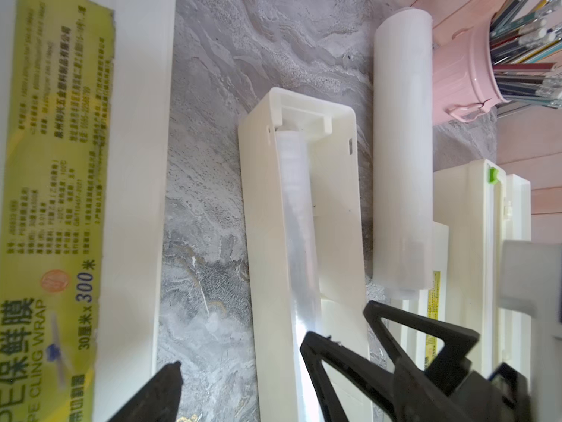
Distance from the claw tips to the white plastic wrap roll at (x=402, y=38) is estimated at 35cm.
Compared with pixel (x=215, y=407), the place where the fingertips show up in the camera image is higher.
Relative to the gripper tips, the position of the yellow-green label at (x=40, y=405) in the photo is lower.
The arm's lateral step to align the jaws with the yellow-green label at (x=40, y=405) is 9cm left.
